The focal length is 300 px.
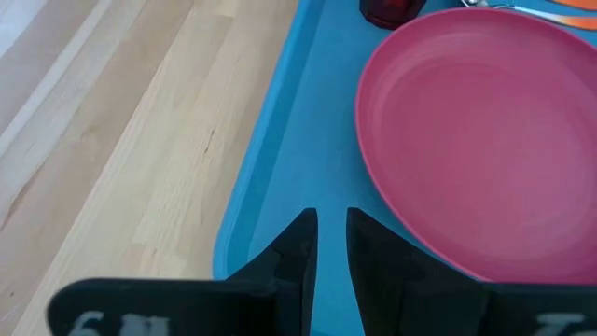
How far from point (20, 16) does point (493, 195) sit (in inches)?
19.15

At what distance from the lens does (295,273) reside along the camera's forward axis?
6.1 cm

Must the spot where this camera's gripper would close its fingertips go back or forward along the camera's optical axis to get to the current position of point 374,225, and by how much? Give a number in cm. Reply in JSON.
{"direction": "back", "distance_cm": 2.0}

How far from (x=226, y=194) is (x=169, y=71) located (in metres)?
0.14

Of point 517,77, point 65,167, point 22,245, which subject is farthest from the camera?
point 517,77

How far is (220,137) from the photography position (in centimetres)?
26.5

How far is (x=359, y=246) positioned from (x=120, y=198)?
0.22 m

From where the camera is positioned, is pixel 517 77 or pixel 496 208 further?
pixel 517 77

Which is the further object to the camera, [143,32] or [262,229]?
[143,32]

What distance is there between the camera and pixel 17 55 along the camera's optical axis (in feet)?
0.95

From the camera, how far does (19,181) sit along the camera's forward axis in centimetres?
24.3

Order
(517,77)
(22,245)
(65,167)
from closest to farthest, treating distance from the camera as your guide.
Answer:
(22,245)
(65,167)
(517,77)

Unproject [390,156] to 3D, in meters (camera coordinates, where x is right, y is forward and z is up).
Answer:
(0.076, 0.256, 0.012)

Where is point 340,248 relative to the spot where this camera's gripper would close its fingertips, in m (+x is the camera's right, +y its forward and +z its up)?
(0.020, 0.124, -0.041)

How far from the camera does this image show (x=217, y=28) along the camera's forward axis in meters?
0.31

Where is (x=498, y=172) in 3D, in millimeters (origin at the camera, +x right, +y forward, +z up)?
(171, 260, -1)

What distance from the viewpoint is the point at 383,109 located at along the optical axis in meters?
0.27

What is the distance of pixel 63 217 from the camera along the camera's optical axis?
0.766 feet

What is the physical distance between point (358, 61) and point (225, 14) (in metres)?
0.15

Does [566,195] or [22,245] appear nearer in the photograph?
[22,245]

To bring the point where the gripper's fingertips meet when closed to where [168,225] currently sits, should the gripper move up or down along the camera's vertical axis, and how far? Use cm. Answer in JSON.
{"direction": "down", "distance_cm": 2.3}

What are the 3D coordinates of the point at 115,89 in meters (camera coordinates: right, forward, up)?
(-0.174, 0.280, 0.077)

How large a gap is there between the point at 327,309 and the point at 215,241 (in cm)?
9.8

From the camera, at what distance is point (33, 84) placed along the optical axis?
277 millimetres

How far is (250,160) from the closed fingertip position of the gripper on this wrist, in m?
0.14

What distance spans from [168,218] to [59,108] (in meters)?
0.15

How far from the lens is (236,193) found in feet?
0.75
